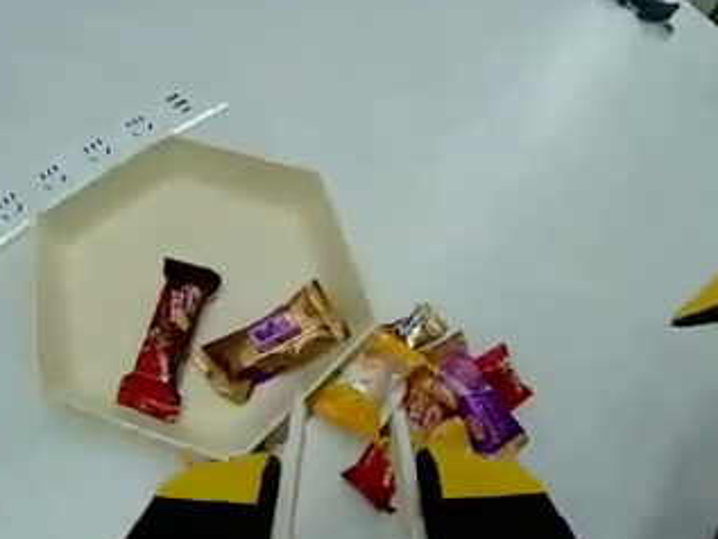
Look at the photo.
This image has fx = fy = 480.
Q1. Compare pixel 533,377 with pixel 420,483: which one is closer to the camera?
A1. Pixel 420,483 is closer to the camera.

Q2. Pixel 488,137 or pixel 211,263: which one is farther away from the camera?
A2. That's pixel 488,137.

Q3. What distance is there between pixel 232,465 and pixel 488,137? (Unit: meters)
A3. Straight line: 0.408 m.

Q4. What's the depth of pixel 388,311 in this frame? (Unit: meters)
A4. Depth: 0.318 m.

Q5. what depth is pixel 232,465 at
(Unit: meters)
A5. It's about 0.102 m away.

